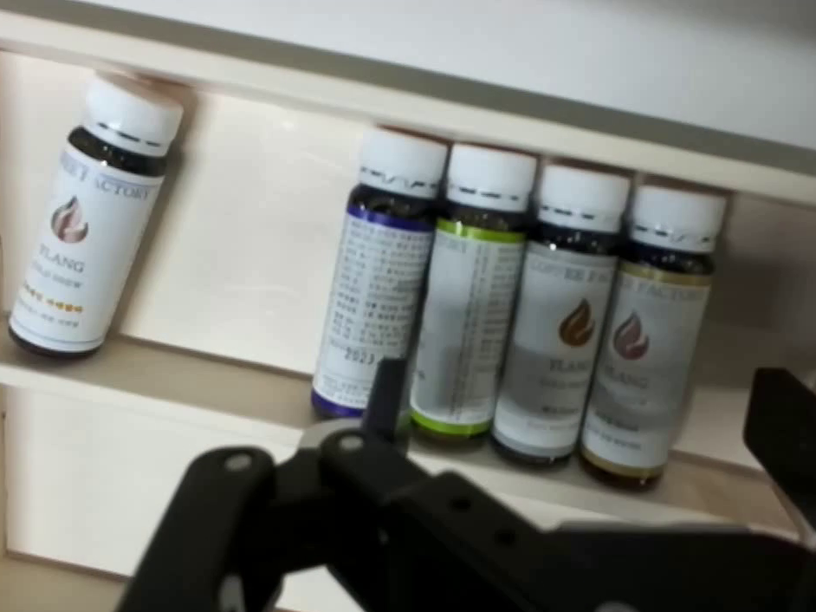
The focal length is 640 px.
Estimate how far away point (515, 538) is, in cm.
8.5
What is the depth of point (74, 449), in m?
0.21
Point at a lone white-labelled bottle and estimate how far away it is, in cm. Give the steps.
Position in the image: (92, 233)
Endpoints: (46, 352), (141, 84)
Size in the image = √((141 - 46)² + (352 - 84)²) = 284 px
Actual size ≈ 7.9 cm
Depth = focal length × actual size / size in the image = 640 × 7.9 / 284 = 17.8 cm
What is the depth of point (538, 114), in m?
0.17
